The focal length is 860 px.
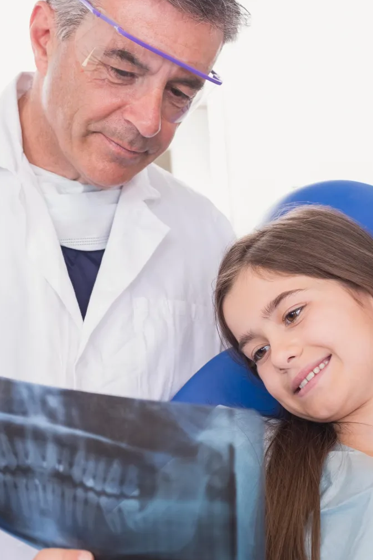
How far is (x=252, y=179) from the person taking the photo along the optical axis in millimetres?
2988

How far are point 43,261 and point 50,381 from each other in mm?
176

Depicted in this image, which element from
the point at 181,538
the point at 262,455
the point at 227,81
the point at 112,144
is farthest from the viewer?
the point at 227,81

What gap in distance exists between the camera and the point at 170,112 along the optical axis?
1.24 m

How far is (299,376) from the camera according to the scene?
1143 millimetres

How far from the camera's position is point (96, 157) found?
1.24 metres

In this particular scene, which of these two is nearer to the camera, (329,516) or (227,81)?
(329,516)

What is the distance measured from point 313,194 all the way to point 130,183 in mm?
312

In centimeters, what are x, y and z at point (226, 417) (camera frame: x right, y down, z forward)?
(4, 14, 88)

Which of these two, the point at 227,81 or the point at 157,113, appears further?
the point at 227,81

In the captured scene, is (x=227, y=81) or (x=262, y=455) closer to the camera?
(x=262, y=455)

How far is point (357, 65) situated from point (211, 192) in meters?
0.79

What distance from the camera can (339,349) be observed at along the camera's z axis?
3.78ft

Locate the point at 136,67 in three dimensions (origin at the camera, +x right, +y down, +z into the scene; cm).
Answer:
(-7, -28, 117)

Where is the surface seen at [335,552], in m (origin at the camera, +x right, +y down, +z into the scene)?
(0.19, 0.35, 1.09)

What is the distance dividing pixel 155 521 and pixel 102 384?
0.45m

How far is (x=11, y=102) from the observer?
1405mm

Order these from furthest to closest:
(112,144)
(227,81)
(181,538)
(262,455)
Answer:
(227,81) → (112,144) → (262,455) → (181,538)

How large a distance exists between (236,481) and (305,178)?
7.11 feet

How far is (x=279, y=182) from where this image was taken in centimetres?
296

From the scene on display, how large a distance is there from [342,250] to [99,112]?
402mm

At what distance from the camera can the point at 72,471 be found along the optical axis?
2.77 ft

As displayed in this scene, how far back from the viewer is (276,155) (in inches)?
116
